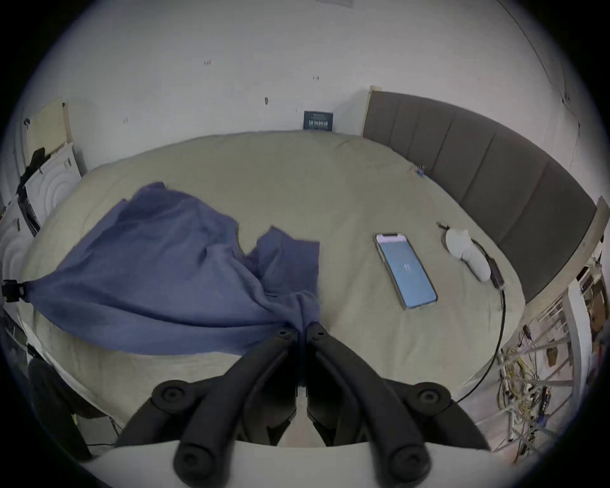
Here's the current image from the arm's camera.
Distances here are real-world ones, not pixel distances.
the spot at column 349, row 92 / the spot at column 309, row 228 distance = 40.7 in
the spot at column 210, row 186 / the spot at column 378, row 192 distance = 15.7 in
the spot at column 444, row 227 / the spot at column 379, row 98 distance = 31.5 in
